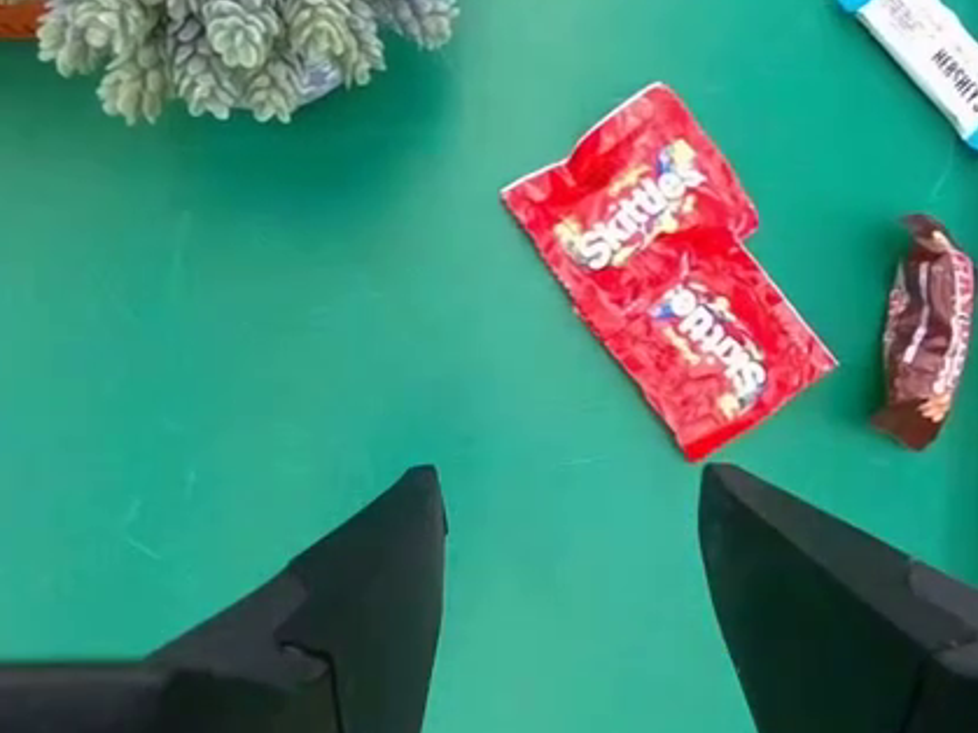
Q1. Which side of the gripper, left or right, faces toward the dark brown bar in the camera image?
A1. Right

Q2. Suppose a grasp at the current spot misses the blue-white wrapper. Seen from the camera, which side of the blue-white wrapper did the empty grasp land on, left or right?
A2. Left

